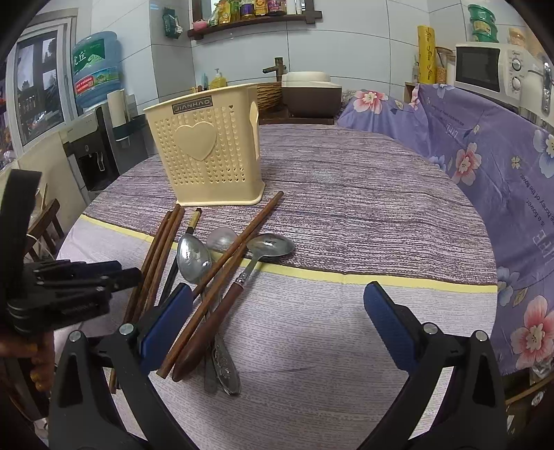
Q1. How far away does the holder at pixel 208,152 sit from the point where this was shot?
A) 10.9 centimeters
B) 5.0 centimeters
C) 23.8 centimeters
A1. C

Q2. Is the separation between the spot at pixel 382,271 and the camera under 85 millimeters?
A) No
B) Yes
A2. A

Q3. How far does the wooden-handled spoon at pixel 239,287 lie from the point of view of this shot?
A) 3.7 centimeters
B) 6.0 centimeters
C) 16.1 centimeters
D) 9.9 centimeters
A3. C

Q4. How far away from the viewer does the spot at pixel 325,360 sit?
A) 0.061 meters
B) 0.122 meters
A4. B

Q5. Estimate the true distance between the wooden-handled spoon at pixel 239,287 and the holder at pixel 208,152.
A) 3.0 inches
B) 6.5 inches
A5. B

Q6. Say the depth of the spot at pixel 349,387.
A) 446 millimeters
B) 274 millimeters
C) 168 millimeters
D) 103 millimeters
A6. D

